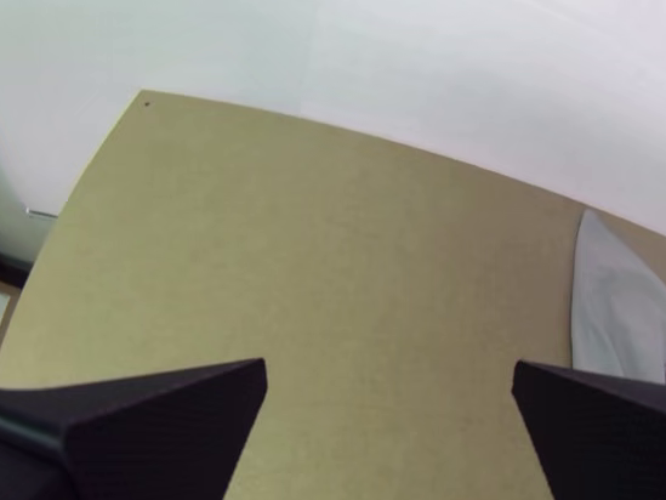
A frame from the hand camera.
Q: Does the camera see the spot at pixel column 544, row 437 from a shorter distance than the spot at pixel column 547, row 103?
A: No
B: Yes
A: B: Yes
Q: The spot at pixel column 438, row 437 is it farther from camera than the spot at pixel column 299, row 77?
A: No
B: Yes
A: A: No
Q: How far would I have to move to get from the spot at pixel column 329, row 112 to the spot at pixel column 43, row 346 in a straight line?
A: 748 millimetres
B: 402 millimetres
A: B: 402 millimetres
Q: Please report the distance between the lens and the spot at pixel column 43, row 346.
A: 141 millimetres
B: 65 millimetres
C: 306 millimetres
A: C: 306 millimetres
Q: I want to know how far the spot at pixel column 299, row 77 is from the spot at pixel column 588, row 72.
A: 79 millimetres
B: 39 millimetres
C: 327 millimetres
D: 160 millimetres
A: C: 327 millimetres
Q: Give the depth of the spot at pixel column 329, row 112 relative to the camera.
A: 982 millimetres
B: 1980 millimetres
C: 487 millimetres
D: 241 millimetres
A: C: 487 millimetres
